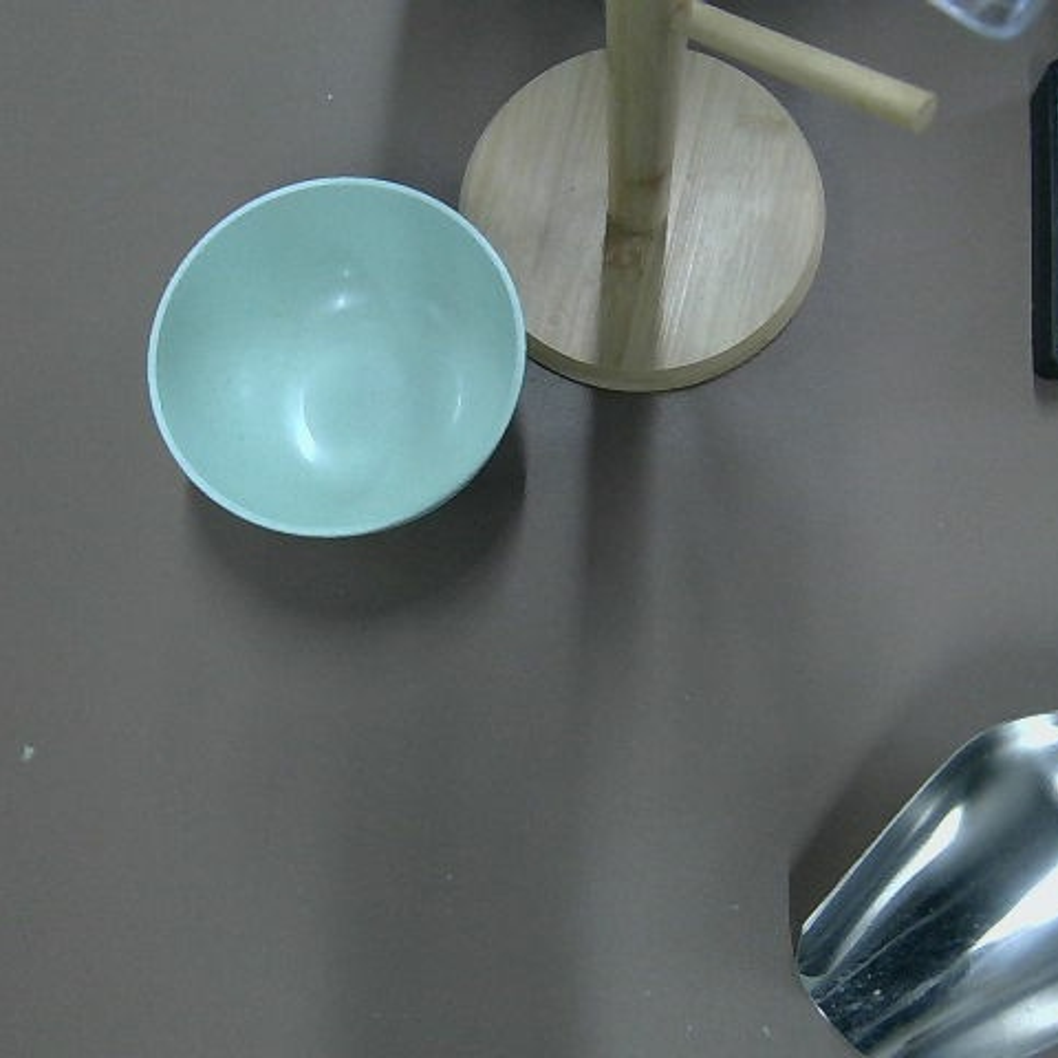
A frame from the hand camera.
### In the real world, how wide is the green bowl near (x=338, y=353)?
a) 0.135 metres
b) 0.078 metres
a

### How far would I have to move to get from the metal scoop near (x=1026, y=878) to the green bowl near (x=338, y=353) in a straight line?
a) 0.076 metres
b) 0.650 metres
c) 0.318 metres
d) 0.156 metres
c

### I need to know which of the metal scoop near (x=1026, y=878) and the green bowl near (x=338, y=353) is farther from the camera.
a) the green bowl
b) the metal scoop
a

